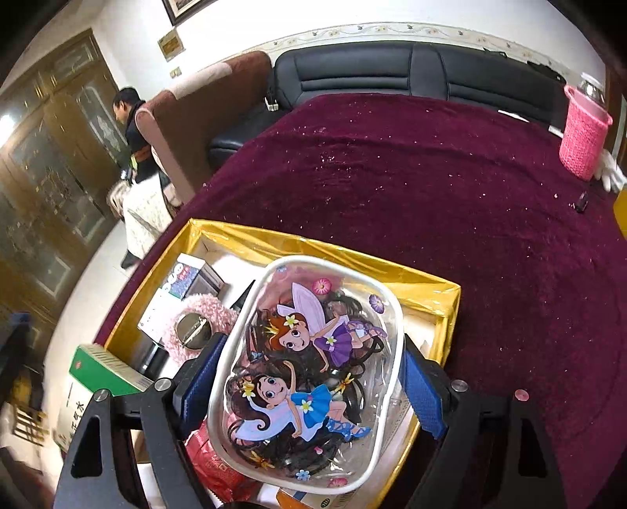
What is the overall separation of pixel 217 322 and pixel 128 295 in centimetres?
18.8

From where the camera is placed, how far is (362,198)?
22.7 cm

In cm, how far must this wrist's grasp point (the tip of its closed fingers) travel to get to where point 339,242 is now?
9.8

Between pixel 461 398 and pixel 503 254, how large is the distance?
161mm

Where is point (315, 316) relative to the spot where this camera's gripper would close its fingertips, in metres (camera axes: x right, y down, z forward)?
(0.002, -0.017, -0.029)

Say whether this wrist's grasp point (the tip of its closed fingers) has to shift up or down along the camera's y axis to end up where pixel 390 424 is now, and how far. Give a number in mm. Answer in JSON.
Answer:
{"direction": "down", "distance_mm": 44}

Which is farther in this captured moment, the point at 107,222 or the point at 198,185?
the point at 107,222

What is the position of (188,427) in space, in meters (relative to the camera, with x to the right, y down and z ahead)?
(-0.039, 0.051, 0.059)

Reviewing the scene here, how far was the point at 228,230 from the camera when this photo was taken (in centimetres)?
18.7

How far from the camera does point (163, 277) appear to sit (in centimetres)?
18.6

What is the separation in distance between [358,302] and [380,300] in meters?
0.011

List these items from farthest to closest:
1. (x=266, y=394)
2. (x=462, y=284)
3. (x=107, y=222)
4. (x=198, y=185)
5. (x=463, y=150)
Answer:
1. (x=107, y=222)
2. (x=198, y=185)
3. (x=463, y=150)
4. (x=462, y=284)
5. (x=266, y=394)

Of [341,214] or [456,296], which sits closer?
[456,296]

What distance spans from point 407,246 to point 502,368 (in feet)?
0.401

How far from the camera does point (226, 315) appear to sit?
0.146 meters

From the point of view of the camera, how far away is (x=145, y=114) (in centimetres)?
73.1

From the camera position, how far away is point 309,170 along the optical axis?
27.5cm

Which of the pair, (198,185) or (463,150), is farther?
(198,185)

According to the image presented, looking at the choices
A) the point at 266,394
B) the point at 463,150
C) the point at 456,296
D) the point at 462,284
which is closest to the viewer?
the point at 266,394

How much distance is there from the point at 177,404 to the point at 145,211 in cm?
169.1

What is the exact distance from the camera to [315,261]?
110mm

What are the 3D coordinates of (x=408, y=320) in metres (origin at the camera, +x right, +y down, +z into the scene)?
(0.059, 0.030, 0.133)

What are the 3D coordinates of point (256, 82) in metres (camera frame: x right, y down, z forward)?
(-0.338, -1.205, 1.164)

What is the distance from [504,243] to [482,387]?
4.97 inches

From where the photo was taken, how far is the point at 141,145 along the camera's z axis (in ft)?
3.205

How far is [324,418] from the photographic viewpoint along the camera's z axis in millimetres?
79

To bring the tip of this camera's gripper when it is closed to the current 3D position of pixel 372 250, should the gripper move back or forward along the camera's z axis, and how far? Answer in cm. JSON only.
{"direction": "forward", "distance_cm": 6.1}
